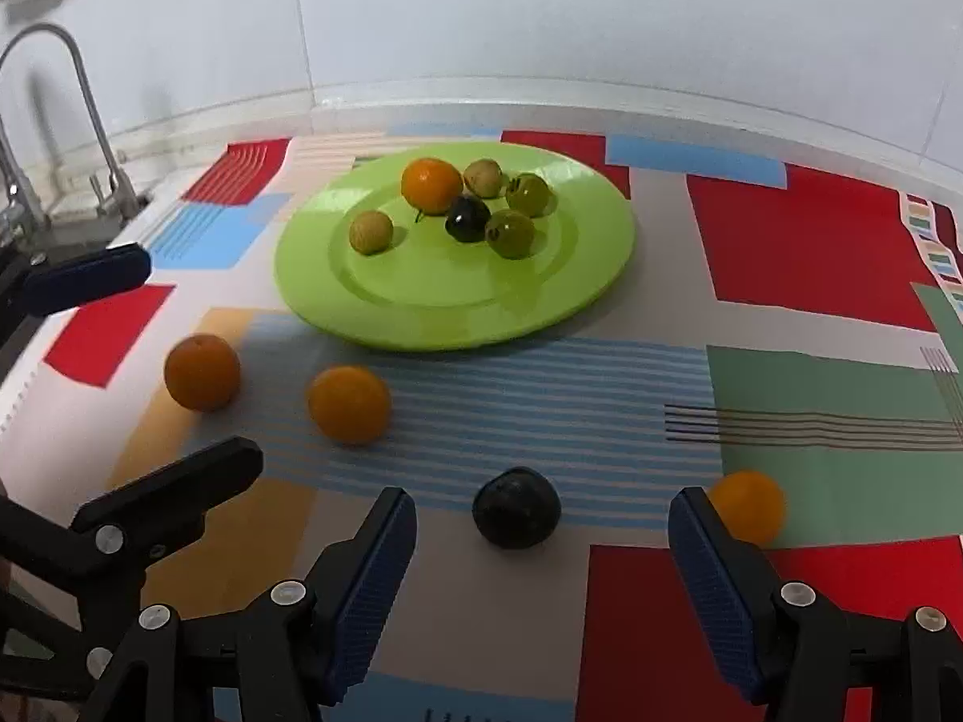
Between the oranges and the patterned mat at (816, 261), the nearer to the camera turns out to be the oranges.
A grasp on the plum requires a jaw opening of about 0.030 meters.
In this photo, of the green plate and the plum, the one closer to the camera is the plum.
